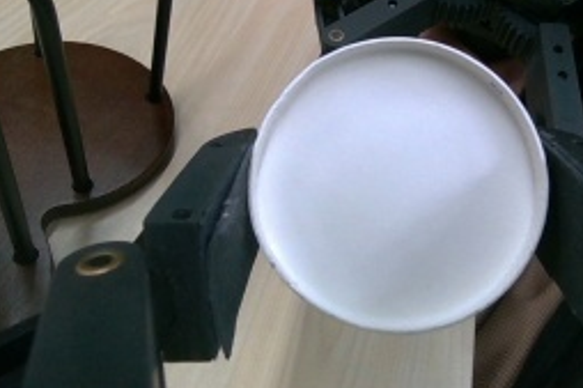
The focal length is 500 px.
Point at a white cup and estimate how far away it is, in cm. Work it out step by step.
Pixel: (398, 184)
Opposite edges: (251, 184), (547, 184)
Span in the image = 547 − 251 = 296 px
True span ≈ 4.7 cm
Depth = focal length × true span / span in the image = 500 × 4.7 / 296 = 7.9 cm
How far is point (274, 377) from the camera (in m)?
0.208
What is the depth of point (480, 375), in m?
0.292
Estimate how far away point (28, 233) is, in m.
0.187
